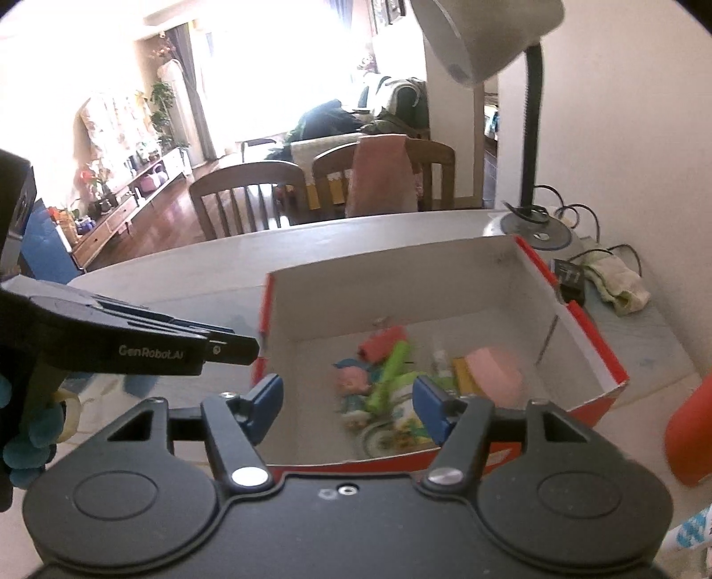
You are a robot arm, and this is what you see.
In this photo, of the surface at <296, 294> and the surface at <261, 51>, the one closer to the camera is the surface at <296, 294>.
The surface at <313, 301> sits 0.358 m from the camera.
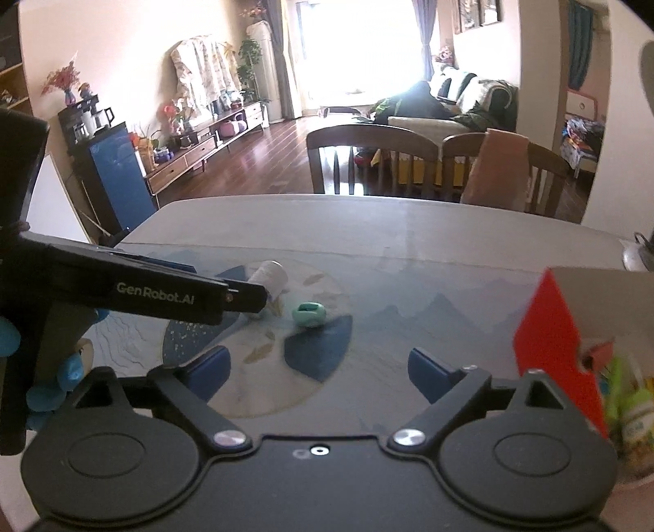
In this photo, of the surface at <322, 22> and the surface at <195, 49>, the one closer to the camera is the surface at <195, 49>.
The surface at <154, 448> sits 0.048 m from the camera.
